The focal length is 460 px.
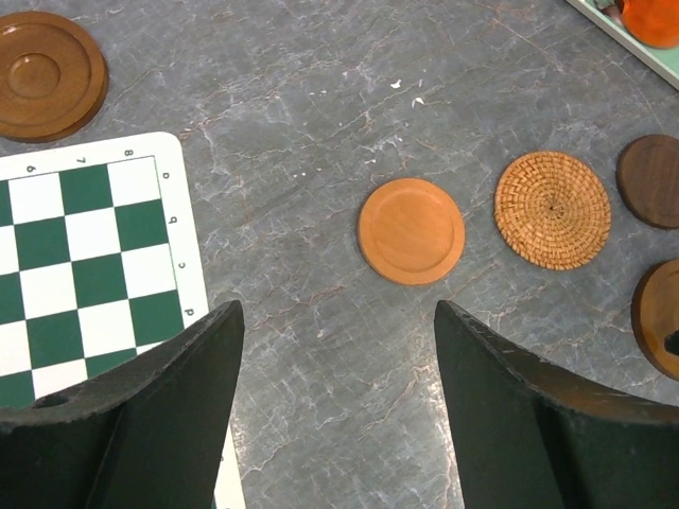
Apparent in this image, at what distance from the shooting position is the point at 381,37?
0.415 m

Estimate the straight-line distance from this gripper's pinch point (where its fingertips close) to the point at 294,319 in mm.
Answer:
217

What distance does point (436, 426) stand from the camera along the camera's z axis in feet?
1.172

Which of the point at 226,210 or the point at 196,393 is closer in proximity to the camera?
the point at 196,393

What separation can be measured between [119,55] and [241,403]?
304 millimetres

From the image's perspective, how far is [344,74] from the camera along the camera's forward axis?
1.326 feet

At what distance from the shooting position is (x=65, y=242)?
1.155 feet

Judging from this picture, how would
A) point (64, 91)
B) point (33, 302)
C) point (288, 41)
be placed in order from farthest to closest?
point (288, 41) → point (64, 91) → point (33, 302)

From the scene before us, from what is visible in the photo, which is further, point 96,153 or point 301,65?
point 301,65

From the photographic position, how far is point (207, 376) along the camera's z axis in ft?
0.358

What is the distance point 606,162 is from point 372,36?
0.795ft

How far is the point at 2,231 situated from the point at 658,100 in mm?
584

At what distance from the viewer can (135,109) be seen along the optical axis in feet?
1.242

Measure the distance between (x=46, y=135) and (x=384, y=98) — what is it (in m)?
0.276

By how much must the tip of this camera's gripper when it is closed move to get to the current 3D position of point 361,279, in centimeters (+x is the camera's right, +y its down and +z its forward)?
(1.8, 0.1, 22.3)

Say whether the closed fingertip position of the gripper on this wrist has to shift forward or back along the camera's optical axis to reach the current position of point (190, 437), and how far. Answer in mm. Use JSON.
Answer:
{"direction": "back", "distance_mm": 52}

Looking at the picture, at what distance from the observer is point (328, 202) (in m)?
0.381

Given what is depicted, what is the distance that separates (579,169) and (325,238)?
0.236 metres

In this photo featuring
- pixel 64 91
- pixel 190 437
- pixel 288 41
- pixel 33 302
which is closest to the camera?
pixel 190 437

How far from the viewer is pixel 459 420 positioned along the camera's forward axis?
11.8cm

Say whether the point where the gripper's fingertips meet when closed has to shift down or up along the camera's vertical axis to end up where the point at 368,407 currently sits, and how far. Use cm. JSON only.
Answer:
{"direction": "down", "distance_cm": 10.0}

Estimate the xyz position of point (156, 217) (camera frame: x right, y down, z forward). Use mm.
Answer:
(-144, -29, 363)

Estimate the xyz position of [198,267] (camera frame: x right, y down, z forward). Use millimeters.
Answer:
(-110, 10, 360)

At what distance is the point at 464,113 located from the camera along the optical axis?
1.344 ft

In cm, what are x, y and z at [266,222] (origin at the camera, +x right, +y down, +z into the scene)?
(-5.9, -2.6, 37.3)

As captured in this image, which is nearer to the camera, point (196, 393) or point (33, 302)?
point (196, 393)

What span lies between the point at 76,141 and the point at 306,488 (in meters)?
0.325
